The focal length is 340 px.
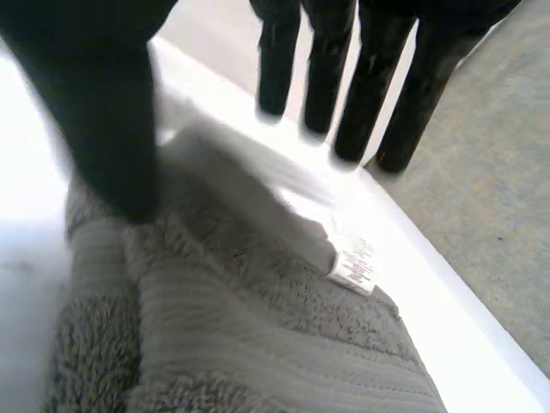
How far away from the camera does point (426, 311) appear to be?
41.2 cm

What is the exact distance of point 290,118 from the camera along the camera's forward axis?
782 mm

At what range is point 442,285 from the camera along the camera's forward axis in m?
0.546

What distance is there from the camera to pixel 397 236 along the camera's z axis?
1.978 feet

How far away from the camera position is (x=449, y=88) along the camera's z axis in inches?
31.16

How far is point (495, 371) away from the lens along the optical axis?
40.6cm

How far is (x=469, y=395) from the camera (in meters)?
0.311

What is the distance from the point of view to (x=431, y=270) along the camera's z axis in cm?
57.1
